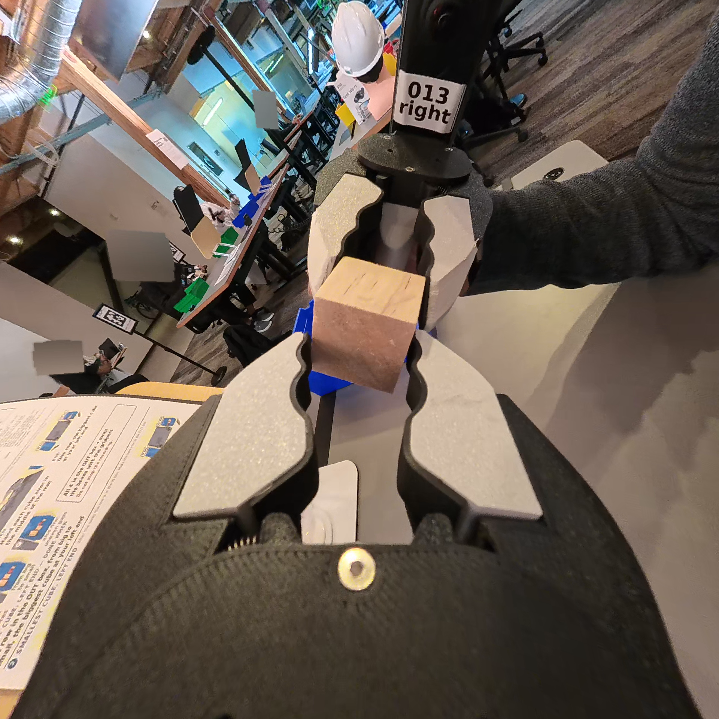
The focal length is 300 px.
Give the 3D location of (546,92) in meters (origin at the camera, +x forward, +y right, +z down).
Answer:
(2.118, 1.311, -1.876)

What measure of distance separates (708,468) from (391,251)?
0.320 meters

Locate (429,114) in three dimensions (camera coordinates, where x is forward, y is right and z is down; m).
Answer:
(0.190, 0.044, -0.154)

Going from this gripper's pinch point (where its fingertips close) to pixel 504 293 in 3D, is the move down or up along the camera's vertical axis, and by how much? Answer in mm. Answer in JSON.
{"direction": "up", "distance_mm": 97}

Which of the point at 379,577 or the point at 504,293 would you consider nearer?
the point at 379,577

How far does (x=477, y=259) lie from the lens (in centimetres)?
26.6

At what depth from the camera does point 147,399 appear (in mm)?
431

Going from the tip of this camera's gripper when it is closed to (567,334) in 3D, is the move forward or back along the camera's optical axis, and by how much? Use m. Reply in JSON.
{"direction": "forward", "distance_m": 0.245}

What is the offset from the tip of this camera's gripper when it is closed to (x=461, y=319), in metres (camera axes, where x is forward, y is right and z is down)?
(0.374, 0.174, -0.058)

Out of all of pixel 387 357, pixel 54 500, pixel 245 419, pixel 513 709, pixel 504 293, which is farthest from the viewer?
pixel 504 293

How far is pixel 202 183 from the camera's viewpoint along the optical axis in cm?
393.5

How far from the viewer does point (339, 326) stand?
11.5 cm

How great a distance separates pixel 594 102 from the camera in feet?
5.691

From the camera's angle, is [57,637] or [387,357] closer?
[57,637]

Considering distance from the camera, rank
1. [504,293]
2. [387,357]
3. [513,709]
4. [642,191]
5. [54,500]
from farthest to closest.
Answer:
[504,293]
[54,500]
[642,191]
[387,357]
[513,709]

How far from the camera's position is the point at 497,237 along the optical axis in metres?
0.267

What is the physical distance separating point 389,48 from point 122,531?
6.459 feet

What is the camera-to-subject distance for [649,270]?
1.083 feet

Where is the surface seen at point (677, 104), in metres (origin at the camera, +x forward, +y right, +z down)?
(0.250, 0.263, -0.211)

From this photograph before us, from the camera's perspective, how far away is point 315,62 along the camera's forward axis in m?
2.710

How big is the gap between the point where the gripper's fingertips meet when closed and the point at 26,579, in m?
0.428

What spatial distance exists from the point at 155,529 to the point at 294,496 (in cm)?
2.7

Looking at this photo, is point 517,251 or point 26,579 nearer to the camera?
point 517,251

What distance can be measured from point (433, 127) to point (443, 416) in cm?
20.4

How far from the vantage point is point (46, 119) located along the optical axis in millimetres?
4888

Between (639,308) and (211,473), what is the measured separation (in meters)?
0.462

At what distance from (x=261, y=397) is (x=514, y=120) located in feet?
9.626
